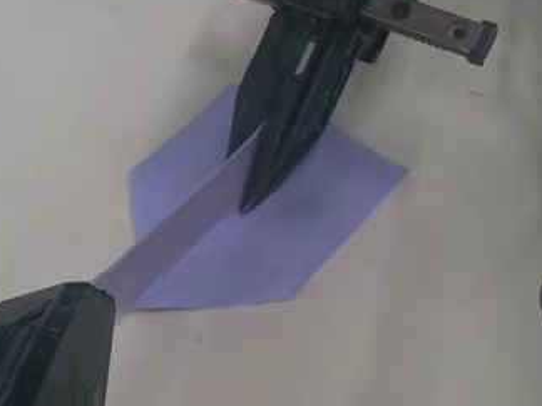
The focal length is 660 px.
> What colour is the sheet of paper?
The paper is light purple.
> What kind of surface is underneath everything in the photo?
It is a plain, pale, off-white surface.
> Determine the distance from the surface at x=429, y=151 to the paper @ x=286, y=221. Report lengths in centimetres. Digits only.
6.7
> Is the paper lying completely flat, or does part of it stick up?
Part of the paper is folded so that it sticks up.
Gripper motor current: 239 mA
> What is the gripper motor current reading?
The gripper motor current is 239 mA.
